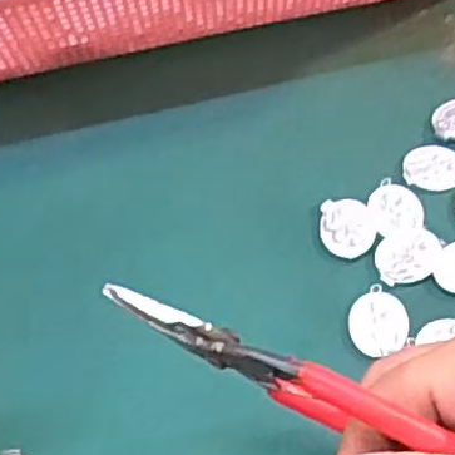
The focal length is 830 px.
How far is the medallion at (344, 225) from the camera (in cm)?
32.2
